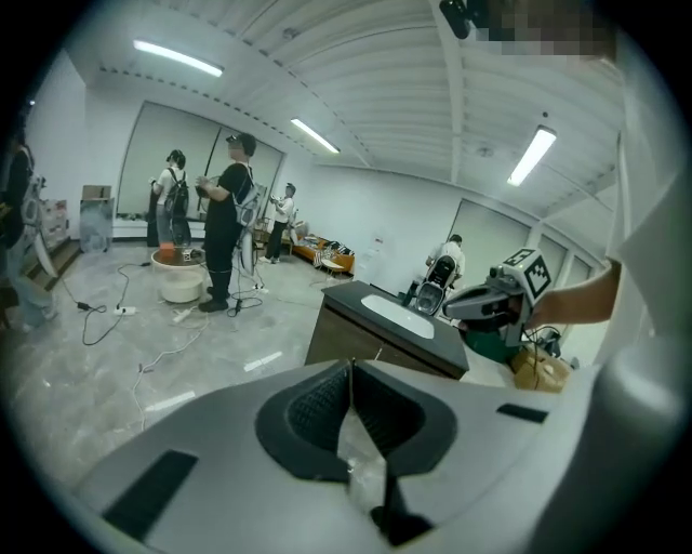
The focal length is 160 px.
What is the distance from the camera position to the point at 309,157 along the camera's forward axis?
13.466ft

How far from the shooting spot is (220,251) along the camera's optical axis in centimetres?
119.1

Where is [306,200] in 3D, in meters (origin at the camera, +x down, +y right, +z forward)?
(-2.267, -1.276, 4.588)

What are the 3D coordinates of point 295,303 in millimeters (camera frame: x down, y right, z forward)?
(369, -708, 2100)

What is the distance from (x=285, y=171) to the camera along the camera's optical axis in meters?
3.83

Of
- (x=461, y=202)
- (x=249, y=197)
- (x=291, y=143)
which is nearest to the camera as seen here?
(x=249, y=197)

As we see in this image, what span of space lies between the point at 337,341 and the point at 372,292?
17.15 inches

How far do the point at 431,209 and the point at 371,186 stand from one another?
1529 millimetres

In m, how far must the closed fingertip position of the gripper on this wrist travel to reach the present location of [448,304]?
0.20

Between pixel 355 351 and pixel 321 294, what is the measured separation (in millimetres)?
1878

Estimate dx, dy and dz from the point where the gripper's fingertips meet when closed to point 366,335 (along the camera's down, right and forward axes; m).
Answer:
(0.248, 0.077, 0.677)

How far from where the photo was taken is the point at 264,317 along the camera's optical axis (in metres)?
1.60

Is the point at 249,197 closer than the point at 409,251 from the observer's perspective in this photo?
Yes

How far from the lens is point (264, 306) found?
177.6 cm

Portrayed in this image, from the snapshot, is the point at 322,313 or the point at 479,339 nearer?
the point at 322,313

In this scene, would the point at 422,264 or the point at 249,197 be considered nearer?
the point at 249,197

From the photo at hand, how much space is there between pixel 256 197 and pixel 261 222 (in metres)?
3.03

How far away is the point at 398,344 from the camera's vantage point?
0.71 m

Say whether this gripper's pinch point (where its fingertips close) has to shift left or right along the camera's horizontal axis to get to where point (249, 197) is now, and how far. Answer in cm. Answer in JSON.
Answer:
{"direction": "left", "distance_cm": 85.7}

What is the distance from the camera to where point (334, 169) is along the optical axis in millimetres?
4060

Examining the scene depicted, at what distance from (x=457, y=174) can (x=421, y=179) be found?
0.80 meters

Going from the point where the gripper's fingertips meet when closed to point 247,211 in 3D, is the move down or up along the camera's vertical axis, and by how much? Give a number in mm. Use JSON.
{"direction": "up", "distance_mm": 602}

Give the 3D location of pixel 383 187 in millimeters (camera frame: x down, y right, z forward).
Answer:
(-2074, 807, 3527)

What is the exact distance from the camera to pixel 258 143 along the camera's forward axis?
3028 mm

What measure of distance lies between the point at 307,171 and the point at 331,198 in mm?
1235

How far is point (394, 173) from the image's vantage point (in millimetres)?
3362

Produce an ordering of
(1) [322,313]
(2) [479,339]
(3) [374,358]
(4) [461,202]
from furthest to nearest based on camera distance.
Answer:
1. (4) [461,202]
2. (2) [479,339]
3. (1) [322,313]
4. (3) [374,358]
